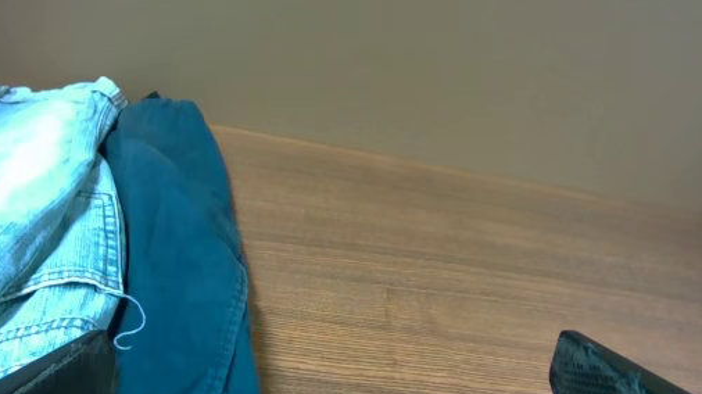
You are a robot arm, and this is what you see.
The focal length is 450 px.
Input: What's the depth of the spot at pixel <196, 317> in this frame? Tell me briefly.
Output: The depth at the spot at pixel <196, 317> is 25.2cm.
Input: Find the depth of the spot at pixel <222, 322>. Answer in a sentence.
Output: The estimated depth of the spot at pixel <222, 322> from the camera is 25.6cm.
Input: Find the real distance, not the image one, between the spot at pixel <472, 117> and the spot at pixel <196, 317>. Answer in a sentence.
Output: The distance separating the spot at pixel <472, 117> and the spot at pixel <196, 317> is roughly 47.1cm.
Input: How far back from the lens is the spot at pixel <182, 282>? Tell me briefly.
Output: The spot at pixel <182, 282> is at a depth of 26.7cm.
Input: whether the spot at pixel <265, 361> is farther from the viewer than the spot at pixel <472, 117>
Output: No
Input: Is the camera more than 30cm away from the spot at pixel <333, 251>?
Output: Yes
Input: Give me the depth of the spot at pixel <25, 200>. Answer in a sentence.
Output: The camera's distance to the spot at pixel <25, 200> comes out to 27.3cm.
